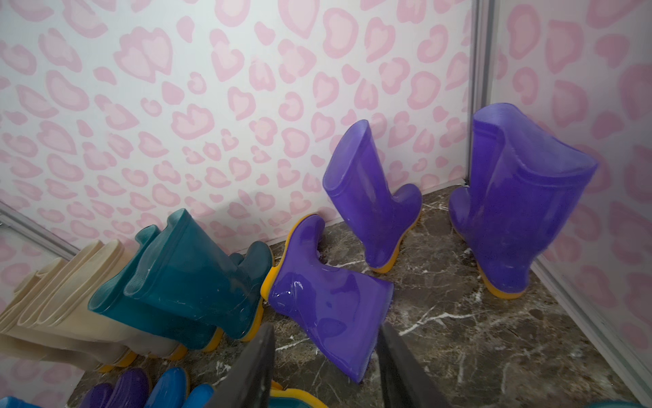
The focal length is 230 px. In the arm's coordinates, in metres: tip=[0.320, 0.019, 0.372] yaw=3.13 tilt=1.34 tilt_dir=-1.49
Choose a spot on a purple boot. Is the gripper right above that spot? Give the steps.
Purple boot: pixel (328, 304)
Spot straight below the gripper: below the picture
Offset right in the picture ≈ -0.118 m
Offset up in the picture ≈ 0.189 m
Picture right, in the arm's axes = (cos(yaw), sin(yaw)) = (cos(3.13), sin(3.13)) = (-1.000, 0.012)
Picture up, in the arm's axes = (-sin(yaw), cos(yaw)) = (-0.012, -1.000)
Move = offset right * picture right + offset up * picture up = -0.118 * (-1.000, 0.012) + 0.189 * (-0.012, -1.000) = (0.116, -0.190) m
New position = tip + move = (0.320, 0.019) + (0.116, -0.190) = (0.436, -0.171) m
Length of the move = sqrt(0.116^2 + (-0.190)^2) = 0.223 m
Lined up (within 0.02 m)? 0.223 >= 0.02, so no
